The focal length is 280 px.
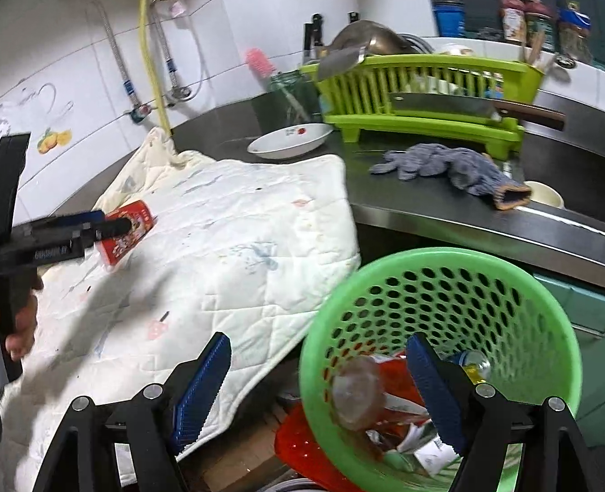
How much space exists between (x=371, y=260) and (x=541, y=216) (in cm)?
24.8

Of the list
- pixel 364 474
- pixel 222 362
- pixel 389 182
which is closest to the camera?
pixel 222 362

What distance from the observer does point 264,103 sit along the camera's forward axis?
705 mm

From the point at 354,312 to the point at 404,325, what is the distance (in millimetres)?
106

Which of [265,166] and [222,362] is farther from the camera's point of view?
[265,166]

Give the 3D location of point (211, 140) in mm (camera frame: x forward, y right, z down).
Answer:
(792, -286, -333)

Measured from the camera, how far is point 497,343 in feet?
0.899

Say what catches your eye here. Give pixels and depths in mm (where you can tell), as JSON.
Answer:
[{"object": "cleaver", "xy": [448, 104], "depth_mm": 354}, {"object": "blue-grey glove", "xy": [448, 165], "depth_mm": 328}, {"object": "steel bowl", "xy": [371, 35], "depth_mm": 377}, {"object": "lime-green dish rack", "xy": [425, 89], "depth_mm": 374}, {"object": "green perforated basket", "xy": [537, 318], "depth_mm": 205}, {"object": "crushed can", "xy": [474, 363]}]

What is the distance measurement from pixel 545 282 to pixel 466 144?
292mm

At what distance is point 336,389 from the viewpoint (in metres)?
0.223

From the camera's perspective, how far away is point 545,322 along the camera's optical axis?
19.2cm

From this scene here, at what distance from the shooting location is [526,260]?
0.236 metres

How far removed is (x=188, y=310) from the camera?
0.264 meters

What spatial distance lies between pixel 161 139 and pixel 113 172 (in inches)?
6.07

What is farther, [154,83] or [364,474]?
[154,83]

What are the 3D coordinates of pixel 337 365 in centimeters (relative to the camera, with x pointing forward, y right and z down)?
(26.3, 3.6, 12.2)

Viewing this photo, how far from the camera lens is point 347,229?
341mm

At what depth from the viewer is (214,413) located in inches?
9.83
